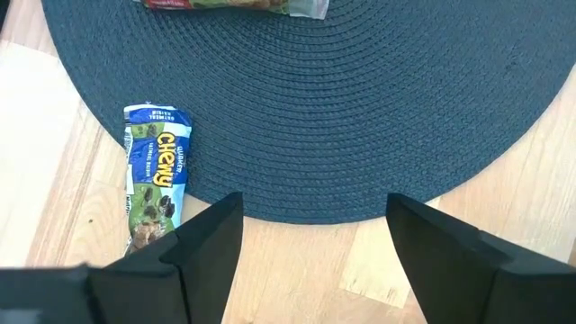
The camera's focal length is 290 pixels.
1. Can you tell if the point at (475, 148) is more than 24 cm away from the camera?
no
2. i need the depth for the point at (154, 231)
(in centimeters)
17.6 cm
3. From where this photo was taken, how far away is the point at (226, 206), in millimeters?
91 mm
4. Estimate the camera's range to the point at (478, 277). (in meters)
0.060 m
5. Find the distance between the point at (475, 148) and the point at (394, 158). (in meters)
0.055 m
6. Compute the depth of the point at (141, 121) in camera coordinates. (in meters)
0.179 m
